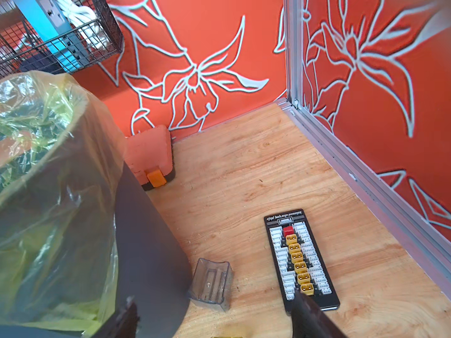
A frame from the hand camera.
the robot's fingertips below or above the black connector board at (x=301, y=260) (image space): below
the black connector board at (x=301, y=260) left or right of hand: right
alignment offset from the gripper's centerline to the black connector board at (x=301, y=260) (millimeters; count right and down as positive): 124, 142
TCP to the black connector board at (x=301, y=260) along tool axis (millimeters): 170
